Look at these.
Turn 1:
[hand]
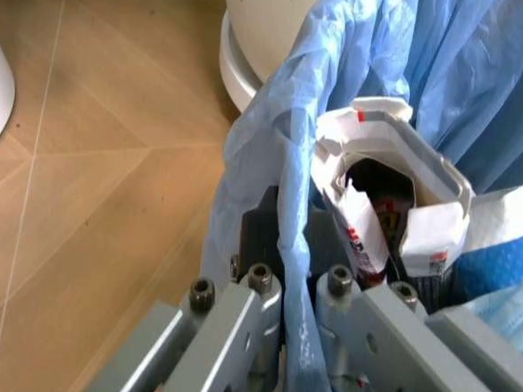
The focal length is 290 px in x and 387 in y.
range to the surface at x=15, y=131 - 20.6 inches
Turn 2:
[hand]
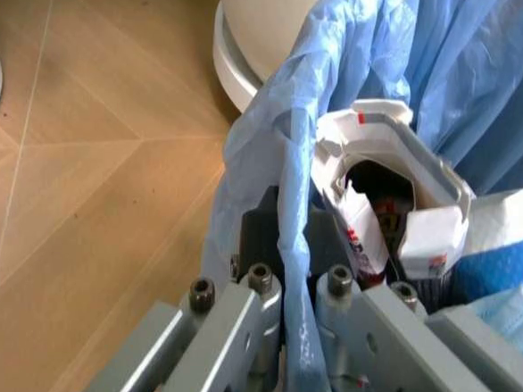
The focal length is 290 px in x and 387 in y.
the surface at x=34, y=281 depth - 16.1 inches
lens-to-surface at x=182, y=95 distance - 24.2 inches
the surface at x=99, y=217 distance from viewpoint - 18.4 inches
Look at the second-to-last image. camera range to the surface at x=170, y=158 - 21.8 inches
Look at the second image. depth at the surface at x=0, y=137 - 19.5 inches
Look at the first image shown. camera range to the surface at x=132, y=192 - 20.1 inches
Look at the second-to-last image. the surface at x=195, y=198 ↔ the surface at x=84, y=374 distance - 10.1 inches
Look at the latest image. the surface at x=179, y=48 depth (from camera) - 26.6 inches
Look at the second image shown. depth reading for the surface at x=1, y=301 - 15.4 inches
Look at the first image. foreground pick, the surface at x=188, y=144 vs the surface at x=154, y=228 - the surface at x=154, y=228
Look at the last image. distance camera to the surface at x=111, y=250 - 17.6 inches
